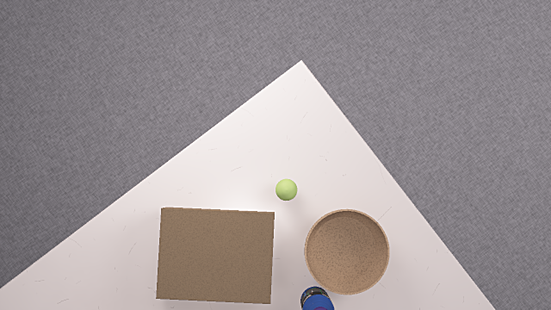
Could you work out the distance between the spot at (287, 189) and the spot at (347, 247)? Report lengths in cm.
15.7
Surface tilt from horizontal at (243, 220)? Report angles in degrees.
0
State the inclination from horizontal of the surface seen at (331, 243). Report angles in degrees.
0
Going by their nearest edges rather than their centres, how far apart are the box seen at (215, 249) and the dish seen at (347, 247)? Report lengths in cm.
5.5
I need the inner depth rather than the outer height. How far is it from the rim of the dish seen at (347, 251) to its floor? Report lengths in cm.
4.9
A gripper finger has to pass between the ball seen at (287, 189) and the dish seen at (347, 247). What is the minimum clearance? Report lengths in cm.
5.8
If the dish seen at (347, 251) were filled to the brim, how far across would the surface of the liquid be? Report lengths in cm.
14.2
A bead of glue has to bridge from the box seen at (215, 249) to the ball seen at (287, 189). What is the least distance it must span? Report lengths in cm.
2.6
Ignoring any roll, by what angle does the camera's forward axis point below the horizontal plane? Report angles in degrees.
87
